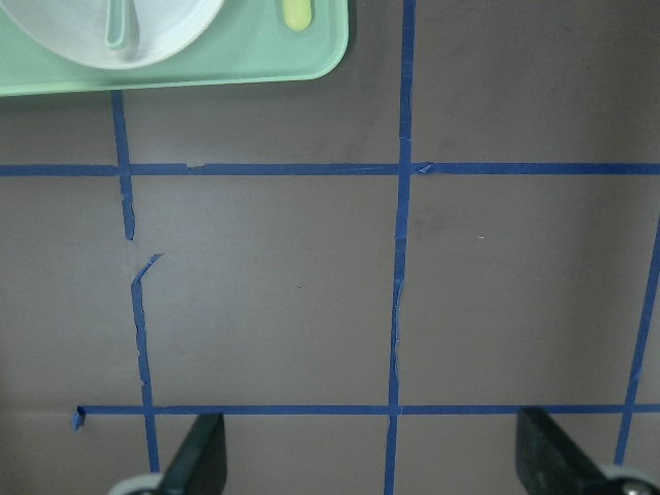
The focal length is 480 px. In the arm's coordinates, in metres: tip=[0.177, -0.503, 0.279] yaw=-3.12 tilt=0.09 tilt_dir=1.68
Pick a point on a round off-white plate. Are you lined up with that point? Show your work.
Round off-white plate: pixel (69, 26)
Where the gripper would land: (345, 254)
Offset right in the picture ≈ -0.219 m
Offset up in the picture ≈ 0.195 m
Picture right, in the arm's axes = (cos(yaw), sin(yaw)) = (cos(-3.12), sin(-3.12)) = (-1.000, -0.022)
Picture up, in the arm's axes = (-sin(yaw), cos(yaw)) = (0.022, -1.000)
Move = offset right × picture right + offset up × picture up = -0.219 × (-1.000, -0.022) + 0.195 × (0.022, -1.000) = (0.223, -0.190) m
Target = tip + move = (0.177, -0.503) + (0.223, -0.190) = (0.400, -0.693) m
Distance to move = √(0.223² + (-0.190)²) = 0.293 m
Lined up (within 0.02 m)? 0.293 ≥ 0.02, so no
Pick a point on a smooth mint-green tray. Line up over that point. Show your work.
Smooth mint-green tray: pixel (249, 45)
Where the gripper would land: (345, 254)
Offset right in the picture ≈ -0.076 m
Offset up in the picture ≈ 0.177 m
Picture right, in the arm's axes = (cos(yaw), sin(yaw)) = (cos(-3.12), sin(-3.12)) = (-1.000, -0.022)
Picture up, in the arm's axes = (-sin(yaw), cos(yaw)) = (0.022, -1.000)
Move = offset right × picture right + offset up × picture up = -0.076 × (-1.000, -0.022) + 0.177 × (0.022, -1.000) = (0.080, -0.175) m
Target = tip + move = (0.177, -0.503) + (0.080, -0.175) = (0.257, -0.678) m
Distance to move = √(0.080² + (-0.175)²) = 0.192 m
Already lined up (within 0.02 m)? 0.192 ≥ 0.02, so no
